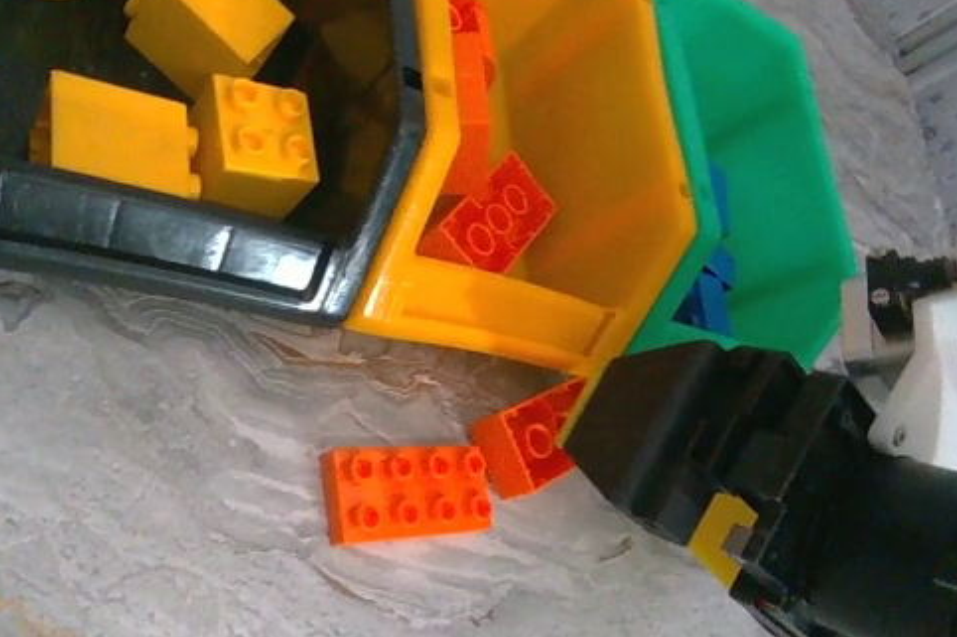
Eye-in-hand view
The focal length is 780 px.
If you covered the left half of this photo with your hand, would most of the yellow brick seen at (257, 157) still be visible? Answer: no
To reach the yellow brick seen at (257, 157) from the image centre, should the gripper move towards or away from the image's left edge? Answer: towards
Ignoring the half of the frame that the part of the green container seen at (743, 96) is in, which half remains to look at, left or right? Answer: left
